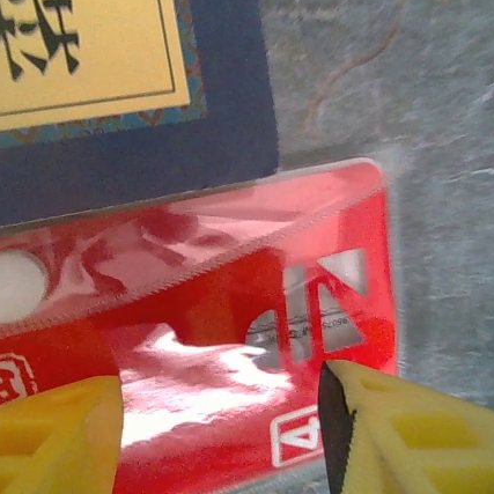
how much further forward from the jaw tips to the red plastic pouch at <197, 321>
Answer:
0.3 inches
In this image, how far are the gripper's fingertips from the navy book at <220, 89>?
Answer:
2.3 inches
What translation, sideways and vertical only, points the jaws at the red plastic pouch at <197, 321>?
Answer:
Left: 0.2 inches, up: 0.4 inches
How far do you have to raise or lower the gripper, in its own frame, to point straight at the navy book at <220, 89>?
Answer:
Up: 2.3 inches
